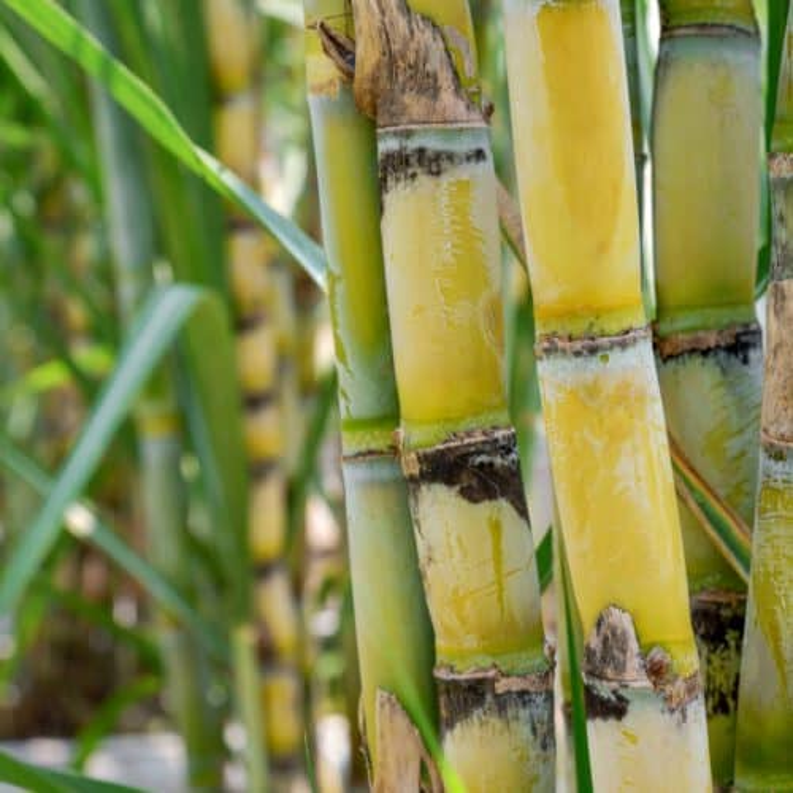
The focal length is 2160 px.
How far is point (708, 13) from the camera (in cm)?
70.5
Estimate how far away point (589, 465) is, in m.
0.64
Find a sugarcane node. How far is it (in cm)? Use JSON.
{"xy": [473, 468], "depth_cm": 67.2}
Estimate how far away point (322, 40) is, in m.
0.67
